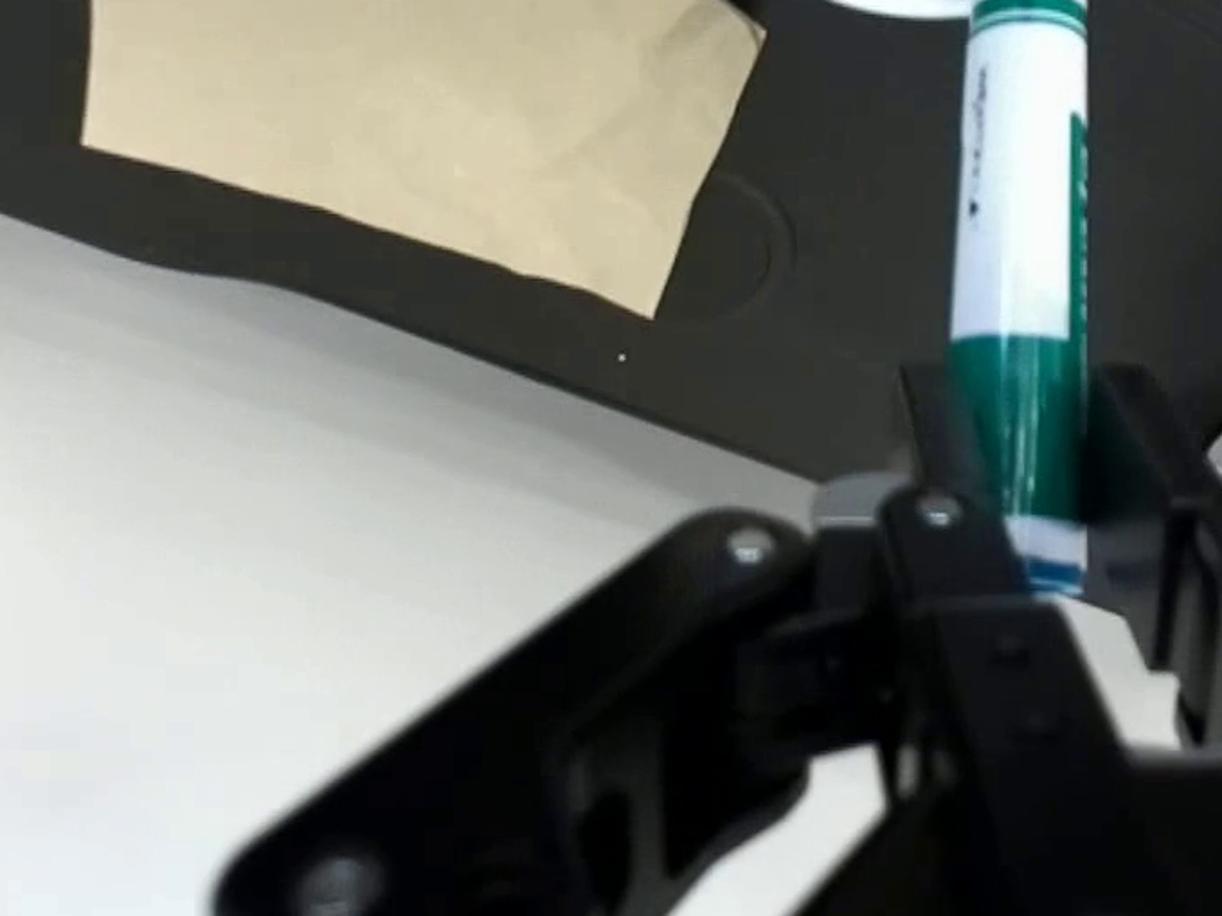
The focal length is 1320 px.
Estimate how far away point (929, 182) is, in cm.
38.2
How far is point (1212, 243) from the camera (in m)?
0.402
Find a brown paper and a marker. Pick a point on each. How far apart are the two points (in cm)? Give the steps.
Brown paper: pixel (382, 58), depth ~ 34.1 cm
Marker: pixel (1023, 211), depth ~ 16.9 cm
Difference in the image plane ~ 14.4 cm
Depth difference = 34.1 - 16.9 = 17.2 cm
Distance = sqrt(difference in the image plane**2 + depth difference**2) = sqrt(14.4**2 + 17.2**2) = 22.4 cm
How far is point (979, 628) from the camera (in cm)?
10.1
